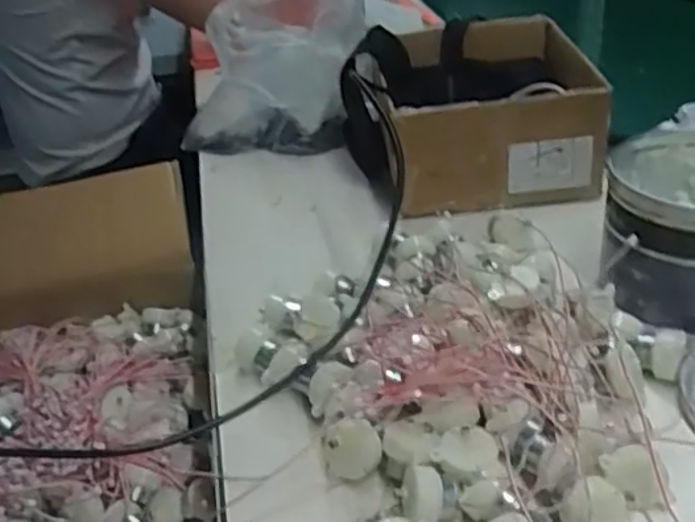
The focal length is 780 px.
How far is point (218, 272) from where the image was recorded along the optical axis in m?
0.684

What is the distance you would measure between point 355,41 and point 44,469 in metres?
0.453

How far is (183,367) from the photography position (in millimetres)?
708

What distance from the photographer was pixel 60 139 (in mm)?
1171

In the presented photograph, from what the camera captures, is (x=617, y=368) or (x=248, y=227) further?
(x=248, y=227)

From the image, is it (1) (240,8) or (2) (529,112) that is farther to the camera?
(1) (240,8)

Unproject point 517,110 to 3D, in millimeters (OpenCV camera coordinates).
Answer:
(139, -123, 635)

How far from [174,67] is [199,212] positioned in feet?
2.693

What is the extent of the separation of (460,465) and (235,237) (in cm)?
35.9

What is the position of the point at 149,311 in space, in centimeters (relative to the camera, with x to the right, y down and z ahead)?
(-19.0, 4.9, 75.5)

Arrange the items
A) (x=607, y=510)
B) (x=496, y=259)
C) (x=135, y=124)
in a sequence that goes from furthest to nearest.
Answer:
1. (x=135, y=124)
2. (x=496, y=259)
3. (x=607, y=510)

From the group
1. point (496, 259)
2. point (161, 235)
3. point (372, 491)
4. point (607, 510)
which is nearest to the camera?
point (607, 510)

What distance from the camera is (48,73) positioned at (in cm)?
112.8

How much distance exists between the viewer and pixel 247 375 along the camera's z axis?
52.8 centimetres

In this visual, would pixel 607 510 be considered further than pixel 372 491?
No

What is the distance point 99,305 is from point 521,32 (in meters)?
0.497

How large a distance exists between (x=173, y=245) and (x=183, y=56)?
2.592 feet

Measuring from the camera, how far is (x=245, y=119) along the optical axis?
32.81 inches

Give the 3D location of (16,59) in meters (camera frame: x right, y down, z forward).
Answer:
(-0.465, -0.282, 1.121)

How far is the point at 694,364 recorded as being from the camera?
1.607ft

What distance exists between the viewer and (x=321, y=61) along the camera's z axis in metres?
0.760

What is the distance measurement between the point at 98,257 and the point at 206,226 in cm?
13.1

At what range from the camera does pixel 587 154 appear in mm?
665
